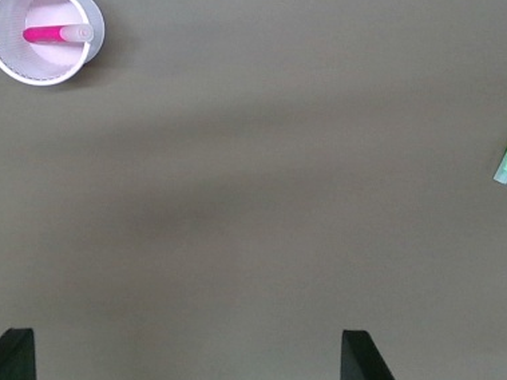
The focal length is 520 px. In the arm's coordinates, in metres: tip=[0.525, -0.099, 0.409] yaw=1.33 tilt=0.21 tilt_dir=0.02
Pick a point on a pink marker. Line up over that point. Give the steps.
Pink marker: at (75, 31)
Going straight down, the gripper lands at: (191, 93)
Offset right in the image ≈ -0.096 m
Offset up in the image ≈ 0.075 m
Image right, in the arm's axes = (cos(yaw), sin(yaw)) = (cos(1.33), sin(1.33)) = (0.238, 0.971)
Image up, in the arm's axes = (-sin(yaw), cos(yaw)) = (-0.971, 0.238)
Move = offset right × image right + offset up × image up = -0.096 × (0.238, 0.971) + 0.075 × (-0.971, 0.238) = (-0.096, -0.075) m
New position = tip + move = (0.525, -0.099) + (-0.096, -0.075) = (0.429, -0.174) m
Length of the move = √((-0.096)² + (-0.075)²) = 0.122 m
Already lined up (within 0.02 m)? 0.122 ≥ 0.02, so no
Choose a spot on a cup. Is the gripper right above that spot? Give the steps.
Cup: at (24, 4)
Going straight down, the gripper lands at: (191, 93)
Offset right in the image ≈ -0.159 m
Offset up in the image ≈ 0.098 m
Image right, in the arm's axes = (cos(yaw), sin(yaw)) = (cos(1.33), sin(1.33)) = (0.238, 0.971)
Image up, in the arm's axes = (-sin(yaw), cos(yaw)) = (-0.971, 0.238)
Move = offset right × image right + offset up × image up = -0.159 × (0.238, 0.971) + 0.098 × (-0.971, 0.238) = (-0.133, -0.131) m
New position = tip + move = (0.525, -0.099) + (-0.133, -0.131) = (0.392, -0.230) m
Length of the move = √((-0.133)² + (-0.131)²) = 0.187 m
Lined up (within 0.02 m)? 0.187 ≥ 0.02, so no
